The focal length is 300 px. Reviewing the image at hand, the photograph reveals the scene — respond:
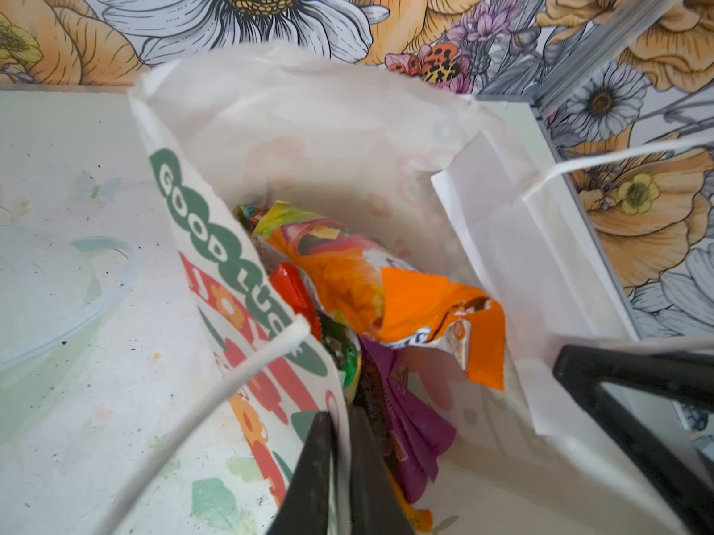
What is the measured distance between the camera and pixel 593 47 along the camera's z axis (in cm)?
53.8

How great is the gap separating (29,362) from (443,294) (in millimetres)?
364

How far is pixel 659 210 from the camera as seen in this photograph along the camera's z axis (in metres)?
0.516

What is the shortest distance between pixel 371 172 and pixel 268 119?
6.5 cm

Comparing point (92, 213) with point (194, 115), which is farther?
point (92, 213)

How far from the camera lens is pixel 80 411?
0.851ft

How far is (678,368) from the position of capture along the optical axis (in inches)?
3.98

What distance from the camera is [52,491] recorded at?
24.0 cm

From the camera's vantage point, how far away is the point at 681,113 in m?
0.474

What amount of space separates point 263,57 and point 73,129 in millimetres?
369

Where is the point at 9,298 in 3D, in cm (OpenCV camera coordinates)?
(-32.7, 2.7, 26.5)

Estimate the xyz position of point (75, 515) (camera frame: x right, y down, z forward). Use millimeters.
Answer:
(-232, 191, 240)

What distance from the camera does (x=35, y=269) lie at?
27.8cm

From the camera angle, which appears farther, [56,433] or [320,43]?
[320,43]

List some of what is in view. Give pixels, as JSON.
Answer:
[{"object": "clear plastic lid", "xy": [15, 302]}, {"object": "purple packet", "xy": [415, 431]}]

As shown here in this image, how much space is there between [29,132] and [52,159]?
4.1 cm

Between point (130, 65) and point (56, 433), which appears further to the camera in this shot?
point (130, 65)

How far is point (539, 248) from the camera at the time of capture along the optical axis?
12.8 cm
